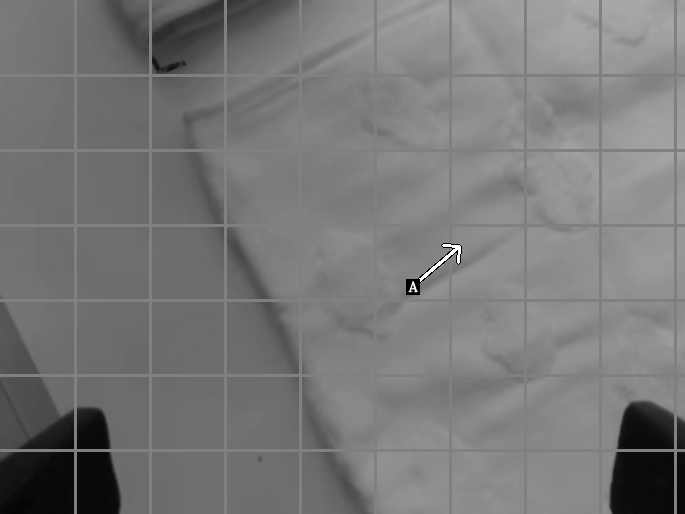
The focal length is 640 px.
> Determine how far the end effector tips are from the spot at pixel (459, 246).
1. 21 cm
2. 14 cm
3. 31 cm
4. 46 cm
2
